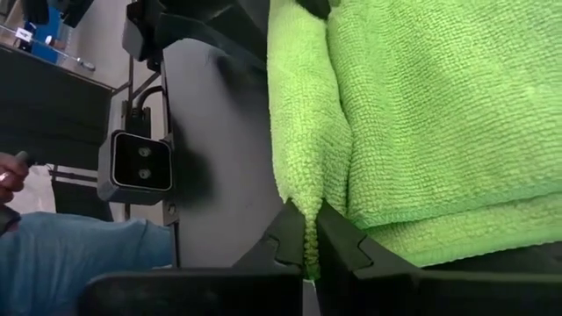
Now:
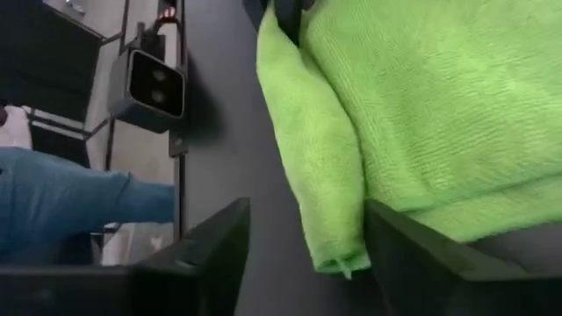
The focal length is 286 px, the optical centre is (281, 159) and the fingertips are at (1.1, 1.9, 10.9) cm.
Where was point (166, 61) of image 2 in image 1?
[152, 134]
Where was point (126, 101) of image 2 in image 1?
[112, 186]
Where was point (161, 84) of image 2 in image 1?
[146, 160]
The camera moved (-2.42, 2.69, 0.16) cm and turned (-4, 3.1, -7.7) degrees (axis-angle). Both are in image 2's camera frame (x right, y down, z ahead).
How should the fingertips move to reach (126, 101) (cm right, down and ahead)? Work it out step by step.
Match in image 1: (112, 186)
Lens distortion: small
Without the rotation = (112, 186) rotated by (4, -3.1, 7.7) degrees = (90, 142)
Disparity in y = 142 - 101 = 41 px
Pixels from centre = 142 - 159 = -17 px
Depth = (focal length * move down - pixels from centre * move ahead) / disparity = (286 * 2.69 - (-17) * 0.16) / 41 = (769.34 - (-2.72)) / 41 = 772.06 / 41 = 18.8 cm
Right of the camera = (x - centre x) * depth / focal length = (126 - 281) * 18.8 / 286 = -10.2 cm
Down from the camera = (y - centre y) * depth / focal length = (101 - 159) * 18.8 / 286 = -3.8 cm
From the fingertips = (right, down, depth) - fingertips = (-10.2, -3.8, 18.8) - (1.1, 1.9, 10.9) = (-11.3, -5.7, 7.9) cm
Between the fingers? no
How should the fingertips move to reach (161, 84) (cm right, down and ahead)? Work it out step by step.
Match in image 1: (146, 160)
Lens distortion: small
Without the rotation = (146, 160) rotated by (4, -3.1, 7.7) degrees = (128, 120)
Disparity in y = 120 - 84 = 36 px
Pixels from centre = 120 - 159 = -39 px
Depth = (focal length * move down - pixels from centre * move ahead) / disparity = (286 * 2.69 - (-39) * 0.16) / 36 = (769.34 - (-6.24)) / 36 = 775.58 / 36 = 21.5 cm
Right of the camera = (x - centre x) * depth / focal length = (161 - 281) * 21.5 / 286 = -9.0 cm
Down from the camera = (y - centre y) * depth / focal length = (84 - 159) * 21.5 / 286 = -5.6 cm
From the fingertips = (right, down, depth) - fingertips = (-9.0, -5.6, 21.5) - (1.1, 1.9, 10.9) = (-10.1, -7.5, 10.6) cm
Between the fingers? no
